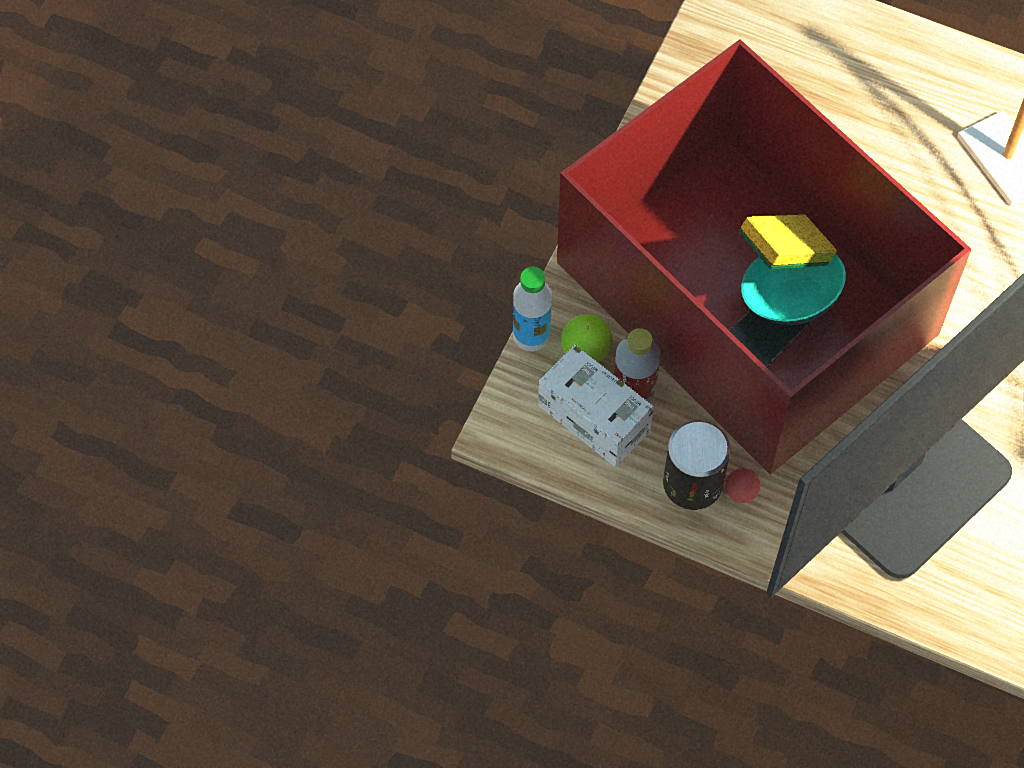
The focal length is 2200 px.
the sponge at pixel column 787, row 241 depth value (meters): 2.74
camera-to-box at pixel column 595, row 405 distance (meters): 2.69
the bottle at pixel column 638, row 363 camera depth (meters): 2.68
distance between the point at column 839, row 410 and the box at pixel column 595, row 405 (meters): 0.31
